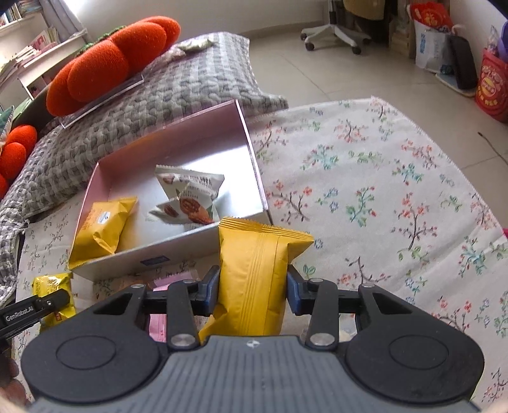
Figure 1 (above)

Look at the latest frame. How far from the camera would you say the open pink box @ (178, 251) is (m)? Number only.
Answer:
0.217
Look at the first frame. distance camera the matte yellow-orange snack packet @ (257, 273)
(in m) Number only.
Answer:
0.118
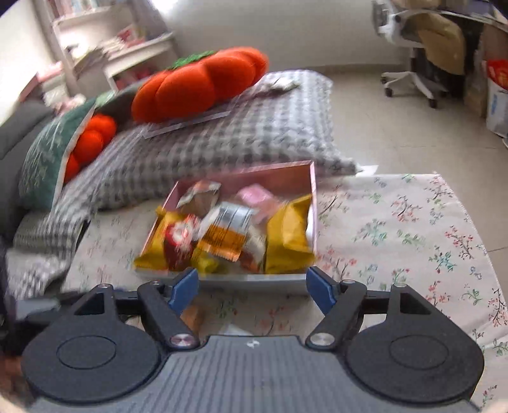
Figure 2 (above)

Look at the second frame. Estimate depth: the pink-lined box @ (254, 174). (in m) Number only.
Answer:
0.381
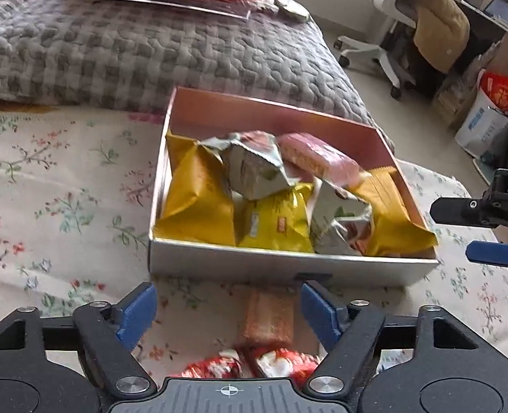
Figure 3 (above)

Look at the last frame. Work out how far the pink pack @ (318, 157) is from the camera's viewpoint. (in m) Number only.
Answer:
0.316
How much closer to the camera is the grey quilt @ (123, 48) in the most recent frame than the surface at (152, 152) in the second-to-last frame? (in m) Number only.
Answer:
0.168
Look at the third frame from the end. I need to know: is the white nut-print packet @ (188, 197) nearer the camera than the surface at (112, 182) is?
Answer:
yes
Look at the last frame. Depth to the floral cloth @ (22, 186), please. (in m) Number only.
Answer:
0.236
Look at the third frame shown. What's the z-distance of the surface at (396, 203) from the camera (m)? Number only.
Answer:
0.289
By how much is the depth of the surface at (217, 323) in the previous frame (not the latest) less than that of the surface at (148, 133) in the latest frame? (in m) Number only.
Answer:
0.064
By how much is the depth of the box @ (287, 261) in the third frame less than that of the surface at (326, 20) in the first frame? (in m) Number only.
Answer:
1.210
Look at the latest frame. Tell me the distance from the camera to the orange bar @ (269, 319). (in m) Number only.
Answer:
0.220
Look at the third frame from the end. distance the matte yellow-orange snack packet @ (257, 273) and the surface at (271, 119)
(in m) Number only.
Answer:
0.279
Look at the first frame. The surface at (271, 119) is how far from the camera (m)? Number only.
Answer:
0.334
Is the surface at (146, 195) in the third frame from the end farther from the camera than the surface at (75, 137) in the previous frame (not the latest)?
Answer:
no
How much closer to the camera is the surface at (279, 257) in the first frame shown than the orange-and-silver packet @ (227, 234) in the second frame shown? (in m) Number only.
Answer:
0.141
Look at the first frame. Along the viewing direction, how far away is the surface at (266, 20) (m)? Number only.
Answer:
1.540
